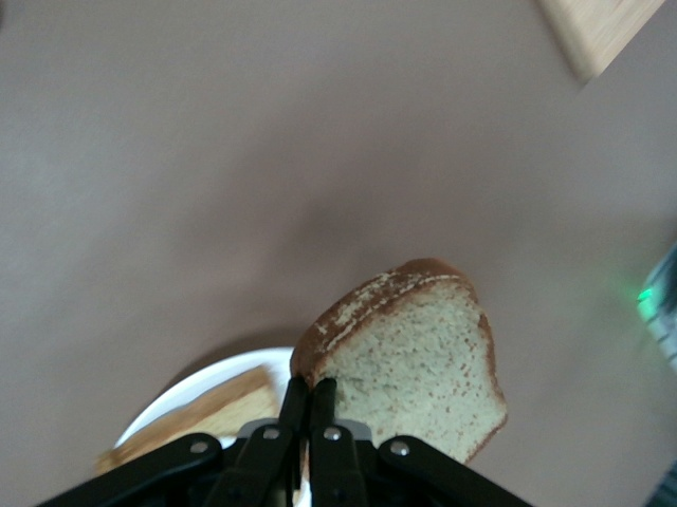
the surface at (17, 340) camera distance ... 26 centimeters
distance from camera to the surface at (482, 109) ... 35 centimeters
farther object (the surface at (81, 313) | the surface at (657, 148)) ... The surface at (657, 148)
depth reading for the surface at (186, 220) ... 28 centimeters
